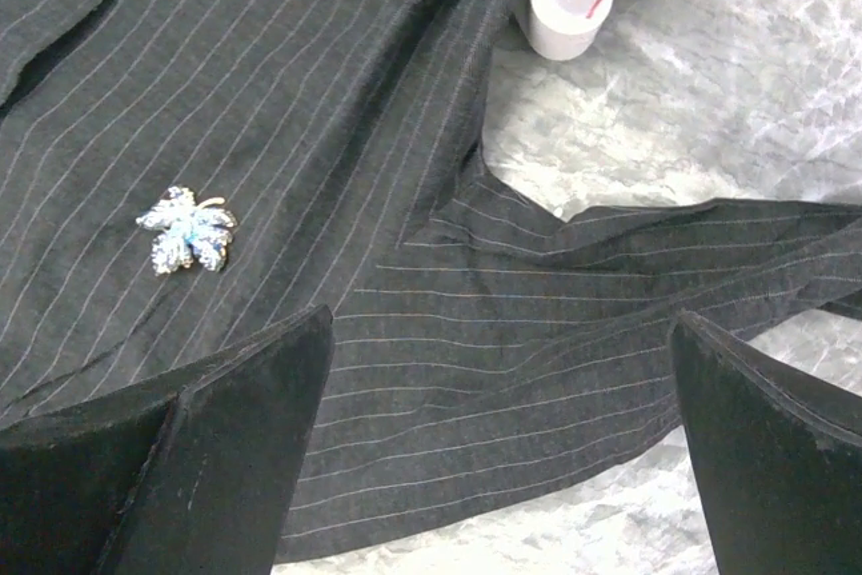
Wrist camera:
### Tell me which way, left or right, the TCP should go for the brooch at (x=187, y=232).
Hmm, left.

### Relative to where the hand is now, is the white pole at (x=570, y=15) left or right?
From what I can see, right.

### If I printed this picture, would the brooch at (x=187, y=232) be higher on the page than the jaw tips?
Yes.

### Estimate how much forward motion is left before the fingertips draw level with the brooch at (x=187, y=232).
9 centimeters or so.

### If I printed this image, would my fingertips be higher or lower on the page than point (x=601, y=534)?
In the image, the fingertips appear higher than point (x=601, y=534).

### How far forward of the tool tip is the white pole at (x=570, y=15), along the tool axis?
13 centimeters along the approach axis.

